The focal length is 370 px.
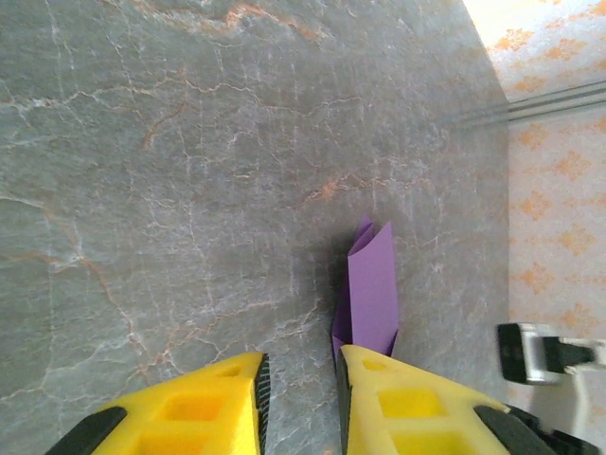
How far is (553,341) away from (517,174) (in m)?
0.573

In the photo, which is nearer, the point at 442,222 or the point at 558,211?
the point at 442,222

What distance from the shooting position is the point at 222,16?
18.4 centimetres

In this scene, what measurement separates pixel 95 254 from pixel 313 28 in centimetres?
19.6

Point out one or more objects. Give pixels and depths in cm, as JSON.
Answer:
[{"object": "paper", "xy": [374, 280], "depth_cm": 26.0}]

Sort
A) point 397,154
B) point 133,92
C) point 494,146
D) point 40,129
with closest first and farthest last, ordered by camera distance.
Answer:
point 40,129
point 133,92
point 397,154
point 494,146

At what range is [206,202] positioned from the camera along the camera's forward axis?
0.173 m

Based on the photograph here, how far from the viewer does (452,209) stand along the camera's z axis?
1.435 ft

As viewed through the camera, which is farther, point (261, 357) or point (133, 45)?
point (133, 45)

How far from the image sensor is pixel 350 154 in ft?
0.887

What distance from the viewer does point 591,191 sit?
651mm

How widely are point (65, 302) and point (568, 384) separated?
28.8 centimetres

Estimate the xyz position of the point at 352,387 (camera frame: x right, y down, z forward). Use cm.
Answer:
(1.0, 3.0, 7.0)

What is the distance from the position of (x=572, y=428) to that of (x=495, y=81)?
590 mm

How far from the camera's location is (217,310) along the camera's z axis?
0.175 meters

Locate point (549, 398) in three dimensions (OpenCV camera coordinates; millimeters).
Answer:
(167, 113, 246)

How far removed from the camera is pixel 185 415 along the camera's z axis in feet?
0.243

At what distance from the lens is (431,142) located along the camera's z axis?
394 mm
